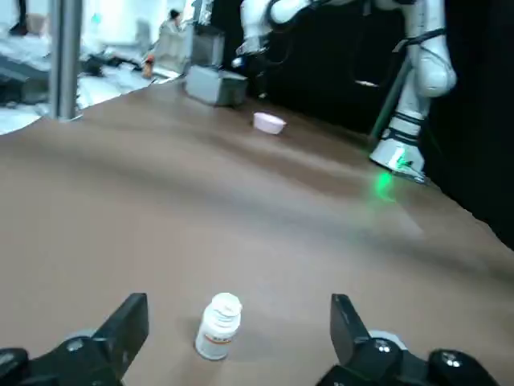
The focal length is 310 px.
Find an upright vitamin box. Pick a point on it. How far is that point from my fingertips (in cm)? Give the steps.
Where the fingertips would meet: pixel (241, 298), depth ≈ 15.6 cm
Upright vitamin box: pixel (219, 326), depth ≈ 26.7 cm
Forward = object depth − fingertip depth = 26.7 − 15.6 = 11.1 cm
Right of the fingertips ≈ -2.5 cm
Down from the fingertips ≈ 6.0 cm
Total distance = √(forward² + right² + down²) = √(11.1² + (-2.5)² + 6.0²) = 12.9 cm
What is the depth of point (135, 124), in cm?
79.4
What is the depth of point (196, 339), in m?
0.30
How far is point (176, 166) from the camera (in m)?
0.64
